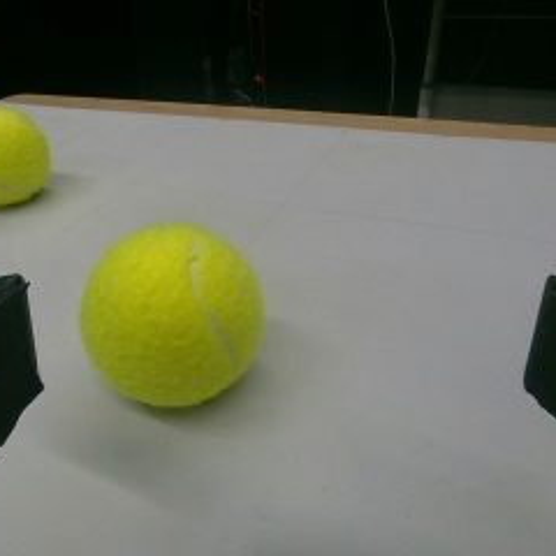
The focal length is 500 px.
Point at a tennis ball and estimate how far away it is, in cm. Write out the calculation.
Location: (172, 295)
Endpoints: (172, 223), (172, 406)
Size in the image = 406 - 223 = 183 px
Real size ~ 6.3 cm
Distance = focal length * real size / size in the image = 500 * 6.3 / 183 = 17.2 cm
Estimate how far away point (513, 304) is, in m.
0.230
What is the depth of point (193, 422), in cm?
18.9
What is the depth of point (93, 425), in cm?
19.2
